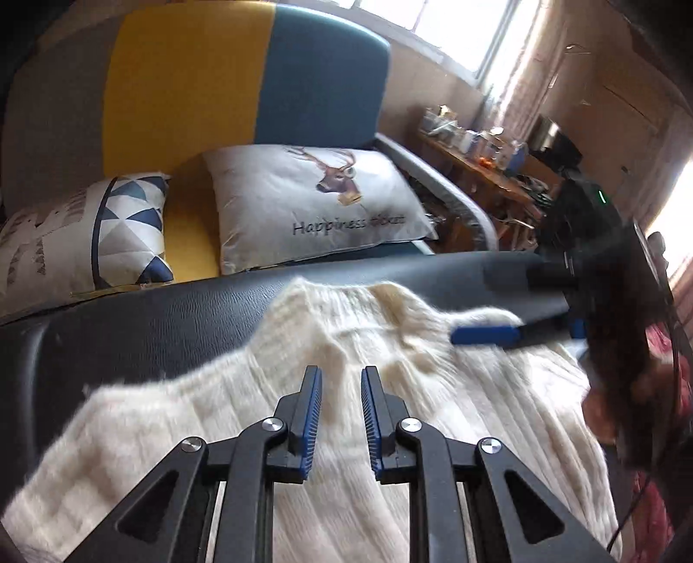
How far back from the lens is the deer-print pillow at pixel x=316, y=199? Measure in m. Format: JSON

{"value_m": 0.491}

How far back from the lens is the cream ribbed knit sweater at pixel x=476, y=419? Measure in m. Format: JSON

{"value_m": 0.148}

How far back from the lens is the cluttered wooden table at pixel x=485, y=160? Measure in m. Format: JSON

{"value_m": 0.930}

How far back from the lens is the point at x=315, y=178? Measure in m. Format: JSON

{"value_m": 0.500}

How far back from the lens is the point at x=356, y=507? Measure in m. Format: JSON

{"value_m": 0.103}

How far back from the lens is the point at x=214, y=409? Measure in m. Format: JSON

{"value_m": 0.124}

